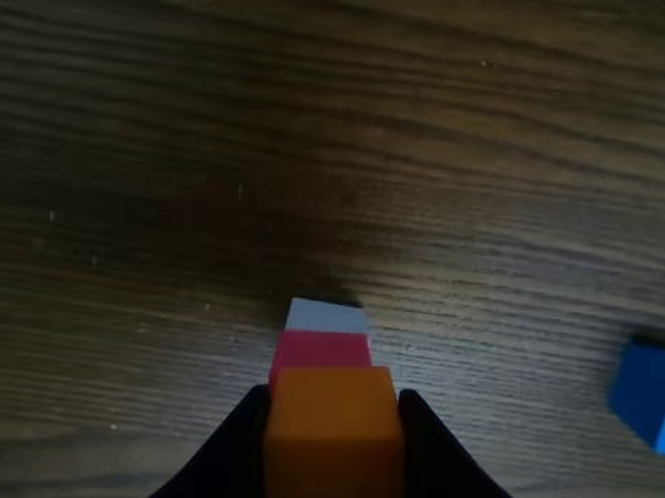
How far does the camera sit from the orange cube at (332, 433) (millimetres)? 83 mm
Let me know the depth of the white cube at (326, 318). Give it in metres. 0.145 m
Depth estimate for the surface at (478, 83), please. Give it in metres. 0.144 m
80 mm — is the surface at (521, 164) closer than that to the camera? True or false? false
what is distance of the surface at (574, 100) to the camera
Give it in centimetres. 14.5 cm
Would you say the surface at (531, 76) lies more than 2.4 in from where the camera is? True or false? true
